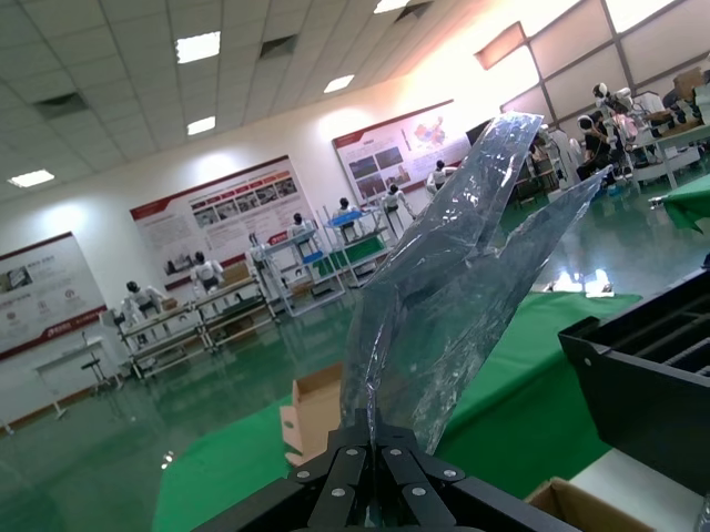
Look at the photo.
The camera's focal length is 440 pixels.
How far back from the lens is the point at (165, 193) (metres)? Roughly 7.313 m.
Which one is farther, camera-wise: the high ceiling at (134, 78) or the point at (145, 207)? The point at (145, 207).
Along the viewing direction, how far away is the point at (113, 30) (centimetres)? Roughly 394.7 cm.
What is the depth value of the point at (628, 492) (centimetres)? Roughly 49.9 cm.
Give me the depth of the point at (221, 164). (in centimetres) Roughly 757.7 cm.
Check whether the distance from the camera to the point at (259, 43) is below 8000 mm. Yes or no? Yes.
